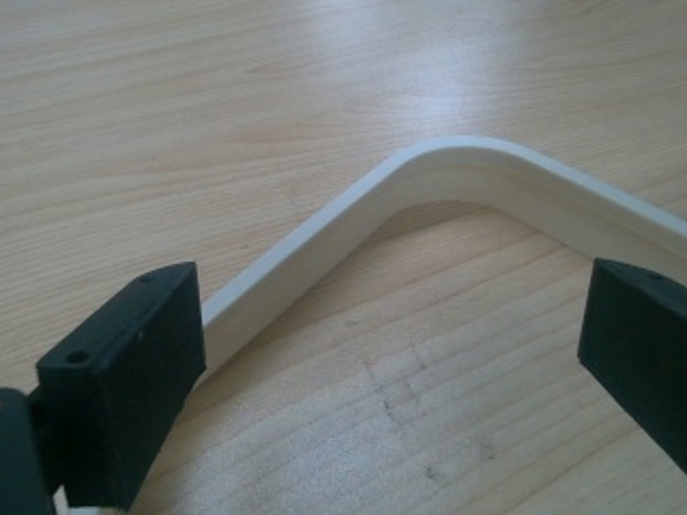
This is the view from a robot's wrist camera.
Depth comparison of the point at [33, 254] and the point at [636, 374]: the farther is the point at [33, 254].
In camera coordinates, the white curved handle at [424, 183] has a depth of 0.182 m.
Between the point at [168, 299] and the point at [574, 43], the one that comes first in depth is the point at [168, 299].
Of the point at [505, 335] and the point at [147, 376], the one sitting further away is the point at [505, 335].
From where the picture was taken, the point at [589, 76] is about 0.253 m away.
